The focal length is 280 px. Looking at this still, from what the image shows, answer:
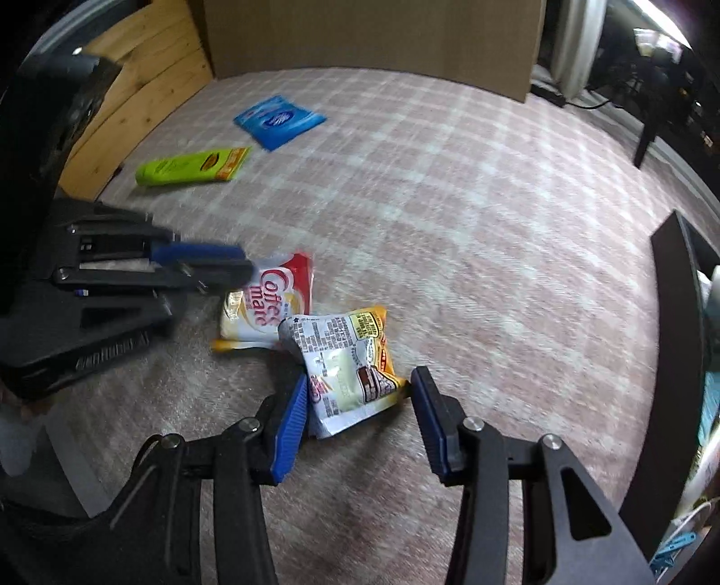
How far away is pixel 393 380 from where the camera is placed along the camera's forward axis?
11.9 centimetres

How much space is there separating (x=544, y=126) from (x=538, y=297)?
0.722 feet

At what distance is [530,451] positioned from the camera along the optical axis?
64 millimetres

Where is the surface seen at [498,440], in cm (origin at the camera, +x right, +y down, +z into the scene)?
(4.1, 4.1, 6.7)

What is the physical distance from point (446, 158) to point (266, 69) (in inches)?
15.18

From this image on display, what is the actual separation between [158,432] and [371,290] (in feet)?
0.568

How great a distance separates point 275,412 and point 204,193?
0.715 ft

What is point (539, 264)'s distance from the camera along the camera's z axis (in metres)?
0.152

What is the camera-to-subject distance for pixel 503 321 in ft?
0.464

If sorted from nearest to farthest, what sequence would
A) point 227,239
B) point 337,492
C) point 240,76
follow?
point 337,492
point 227,239
point 240,76

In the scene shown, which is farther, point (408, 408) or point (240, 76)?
point (240, 76)

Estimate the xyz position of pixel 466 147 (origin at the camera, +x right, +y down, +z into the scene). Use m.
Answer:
(0.091, -0.130, 0.198)

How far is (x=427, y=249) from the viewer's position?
16.4 cm

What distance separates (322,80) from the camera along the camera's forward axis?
27.9cm

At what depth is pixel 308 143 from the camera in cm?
21.9

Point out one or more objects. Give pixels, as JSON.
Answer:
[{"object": "wooden board", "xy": [130, 116]}, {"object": "dark table leg", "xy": [646, 135]}]

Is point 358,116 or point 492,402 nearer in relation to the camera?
point 492,402

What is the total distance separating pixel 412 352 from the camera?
0.465 feet
